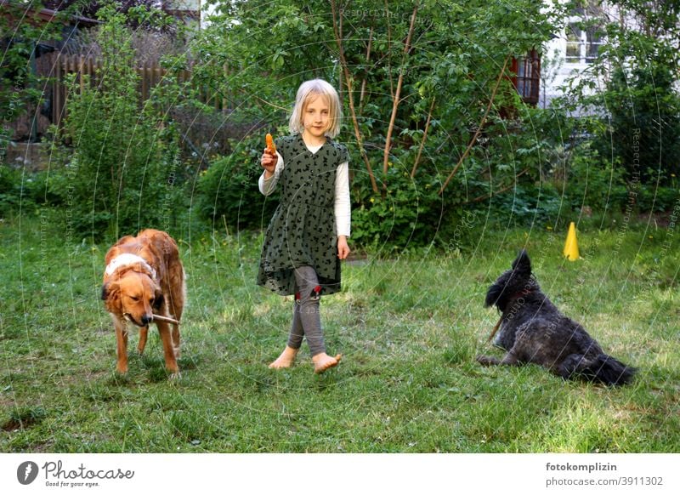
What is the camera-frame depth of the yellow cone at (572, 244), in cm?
534.8
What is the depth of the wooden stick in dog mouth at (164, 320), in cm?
344.9
